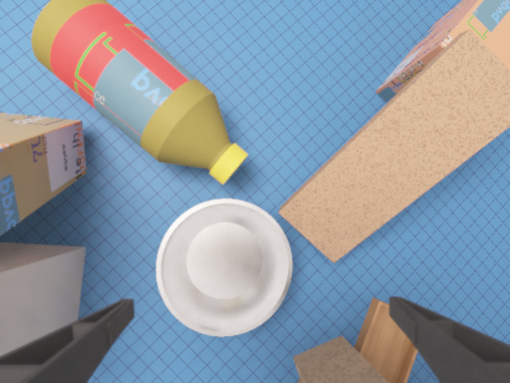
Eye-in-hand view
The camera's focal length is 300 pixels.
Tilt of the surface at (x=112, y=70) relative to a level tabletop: 13°
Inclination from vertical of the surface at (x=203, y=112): 49°
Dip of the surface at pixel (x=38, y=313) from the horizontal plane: 90°
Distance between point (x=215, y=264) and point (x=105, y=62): 16cm
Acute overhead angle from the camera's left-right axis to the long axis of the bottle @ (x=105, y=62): 40°
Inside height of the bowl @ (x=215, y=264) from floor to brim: 3cm
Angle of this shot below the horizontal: 82°
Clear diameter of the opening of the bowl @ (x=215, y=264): 9cm
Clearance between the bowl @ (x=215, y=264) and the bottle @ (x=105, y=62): 1cm
